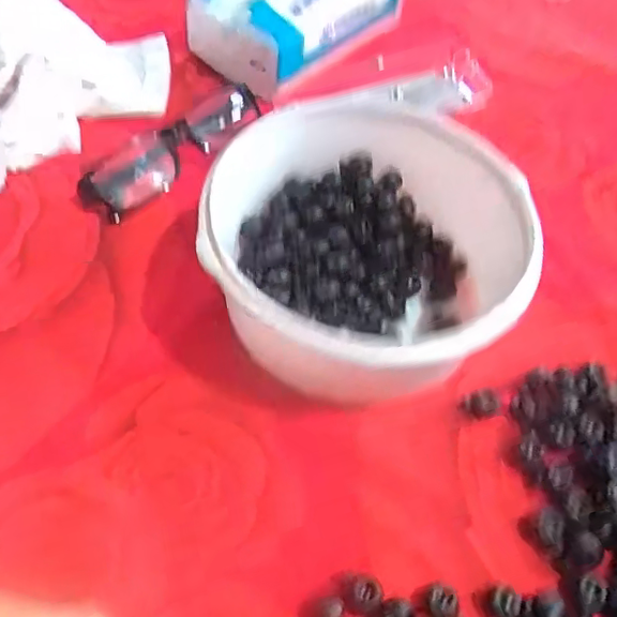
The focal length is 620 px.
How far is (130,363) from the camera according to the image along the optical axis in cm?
33.2

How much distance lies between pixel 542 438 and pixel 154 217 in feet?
0.842

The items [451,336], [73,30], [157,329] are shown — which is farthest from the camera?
[73,30]

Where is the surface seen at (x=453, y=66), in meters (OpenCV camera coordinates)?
(0.112, -0.187, 0.481)

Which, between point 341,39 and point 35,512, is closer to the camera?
point 35,512

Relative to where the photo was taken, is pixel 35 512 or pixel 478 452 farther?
pixel 478 452

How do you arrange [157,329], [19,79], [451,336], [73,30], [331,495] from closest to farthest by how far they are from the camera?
[451,336] → [331,495] → [157,329] → [19,79] → [73,30]

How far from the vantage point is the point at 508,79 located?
0.493m

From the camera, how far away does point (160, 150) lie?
41.5 centimetres

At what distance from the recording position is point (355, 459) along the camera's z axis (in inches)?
12.23

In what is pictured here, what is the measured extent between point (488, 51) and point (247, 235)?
0.279 m

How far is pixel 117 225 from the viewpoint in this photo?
0.380 meters

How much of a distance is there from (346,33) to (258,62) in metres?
0.083

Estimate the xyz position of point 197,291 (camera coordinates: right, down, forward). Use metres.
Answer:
(-0.063, -0.009, 0.355)

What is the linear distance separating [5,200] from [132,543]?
22.8 centimetres

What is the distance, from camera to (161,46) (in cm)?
46.9

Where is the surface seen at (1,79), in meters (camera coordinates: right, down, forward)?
(-0.190, -0.142, 0.385)

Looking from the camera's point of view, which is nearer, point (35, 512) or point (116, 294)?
point (35, 512)

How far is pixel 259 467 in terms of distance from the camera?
0.994ft

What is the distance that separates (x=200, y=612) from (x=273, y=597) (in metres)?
0.031

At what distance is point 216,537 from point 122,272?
0.162 meters

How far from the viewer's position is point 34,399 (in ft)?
1.032

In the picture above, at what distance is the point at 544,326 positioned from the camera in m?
0.364
